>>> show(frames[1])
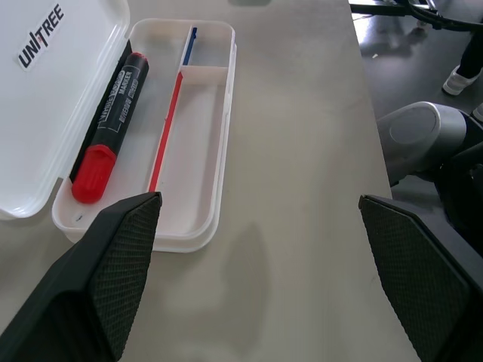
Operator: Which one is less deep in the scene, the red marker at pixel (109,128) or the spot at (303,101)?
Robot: red marker at pixel (109,128)
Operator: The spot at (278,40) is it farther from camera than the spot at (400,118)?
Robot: No
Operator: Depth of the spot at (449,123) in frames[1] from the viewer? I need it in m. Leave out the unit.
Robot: 0.344
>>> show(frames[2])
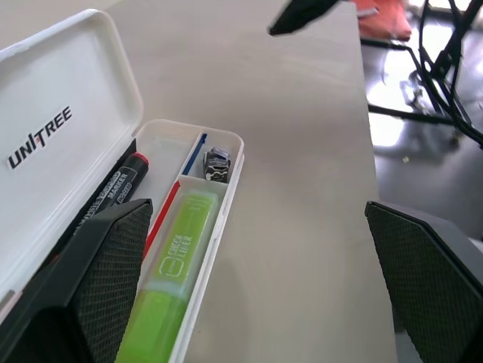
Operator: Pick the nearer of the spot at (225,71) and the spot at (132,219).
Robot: spot at (132,219)
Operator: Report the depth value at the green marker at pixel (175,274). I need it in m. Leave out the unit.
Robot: 0.165
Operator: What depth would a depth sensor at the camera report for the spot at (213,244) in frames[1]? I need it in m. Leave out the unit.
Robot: 0.164
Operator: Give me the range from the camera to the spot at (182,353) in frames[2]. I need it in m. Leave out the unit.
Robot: 0.146
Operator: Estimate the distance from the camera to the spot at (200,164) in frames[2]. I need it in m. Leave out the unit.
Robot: 0.247
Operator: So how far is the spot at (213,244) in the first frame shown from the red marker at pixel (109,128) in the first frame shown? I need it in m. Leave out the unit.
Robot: 0.093
